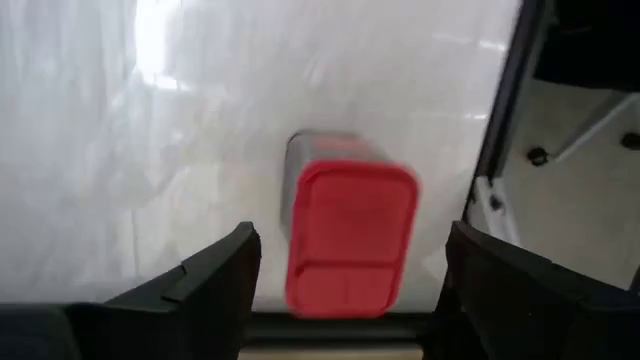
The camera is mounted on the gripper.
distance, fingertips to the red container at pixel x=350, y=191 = 20 mm.
